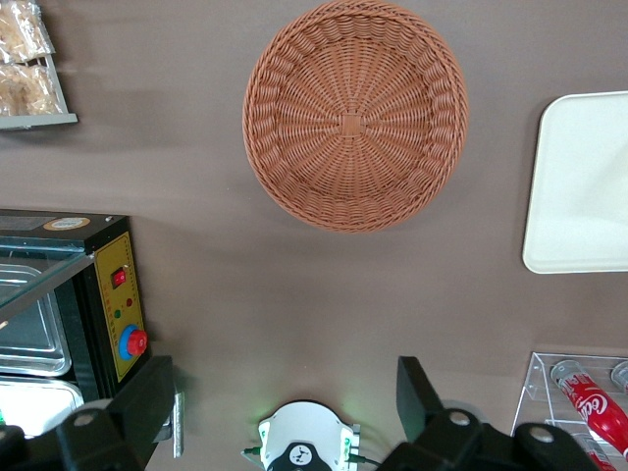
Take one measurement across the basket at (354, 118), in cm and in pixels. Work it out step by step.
True size ~ 28.9 cm
Edges: (243, 116), (467, 116)
Size in the image = 467 - 243 = 224 px
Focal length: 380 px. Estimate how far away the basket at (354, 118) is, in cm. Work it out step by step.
Depth = focal length * true size / size in the image = 380 * 28.9 / 224 = 49.0 cm
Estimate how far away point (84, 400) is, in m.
0.613
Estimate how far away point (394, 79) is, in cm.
51.2
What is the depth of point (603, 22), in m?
0.482
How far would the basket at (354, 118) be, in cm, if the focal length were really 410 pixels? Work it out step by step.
Depth = focal length * true size / size in the image = 410 * 28.9 / 224 = 52.9 cm
